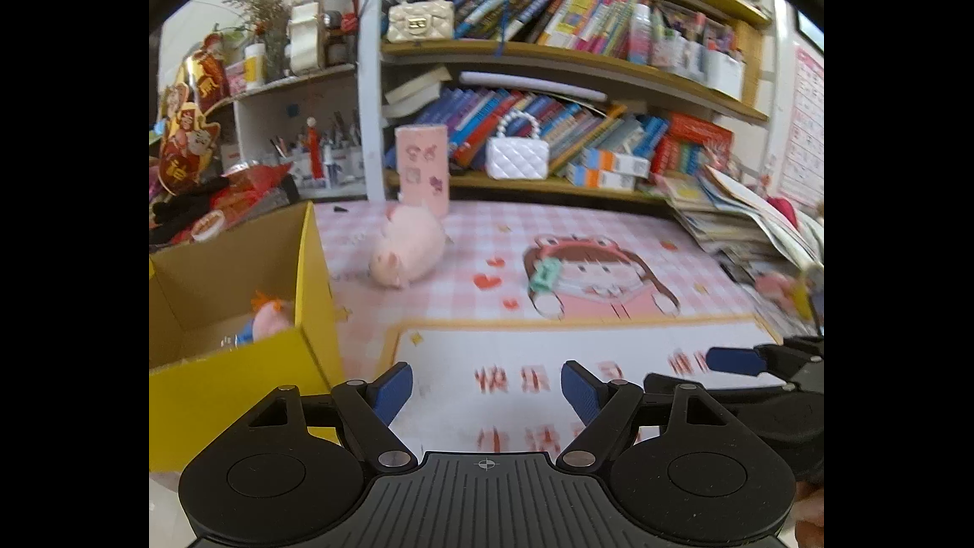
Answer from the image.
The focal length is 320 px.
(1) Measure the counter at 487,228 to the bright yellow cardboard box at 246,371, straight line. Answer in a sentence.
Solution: Measured in 3D, the distance from the counter at 487,228 to the bright yellow cardboard box at 246,371 is 43.4 centimetres.
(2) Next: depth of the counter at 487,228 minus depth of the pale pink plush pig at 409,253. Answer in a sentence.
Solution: The counter at 487,228 is farther from the camera than the pale pink plush pig at 409,253 by 17.2 centimetres.
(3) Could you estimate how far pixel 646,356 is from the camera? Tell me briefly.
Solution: The distance from the camera to pixel 646,356 is 29.2 centimetres.
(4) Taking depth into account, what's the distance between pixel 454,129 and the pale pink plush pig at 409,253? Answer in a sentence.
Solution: The pale pink plush pig at 409,253 lies at a distance from pixel 454,129 of about 40.4 centimetres.
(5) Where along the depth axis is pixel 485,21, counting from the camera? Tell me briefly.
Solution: The photo places pixel 485,21 at a depth of 45.7 centimetres.
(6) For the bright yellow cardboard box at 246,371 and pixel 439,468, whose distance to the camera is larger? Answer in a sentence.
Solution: Ranking the bright yellow cardboard box at 246,371 and pixel 439,468 by depth, the farther comes out as the bright yellow cardboard box at 246,371.
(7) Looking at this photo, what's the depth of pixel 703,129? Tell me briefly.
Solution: From the lens, pixel 703,129 is about 58.3 centimetres away.
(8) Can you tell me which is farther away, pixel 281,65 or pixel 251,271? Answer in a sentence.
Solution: Between pixel 281,65 and pixel 251,271, the greater distance from the camera belongs to pixel 281,65.
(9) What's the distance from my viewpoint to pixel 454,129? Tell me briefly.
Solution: Pixel 454,129 lies at roughly 61.1 centimetres from the camera.
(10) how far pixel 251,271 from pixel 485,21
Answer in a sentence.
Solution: In the real scene, pixel 251,271 and pixel 485,21 are separated by 60.2 centimetres, point to point.
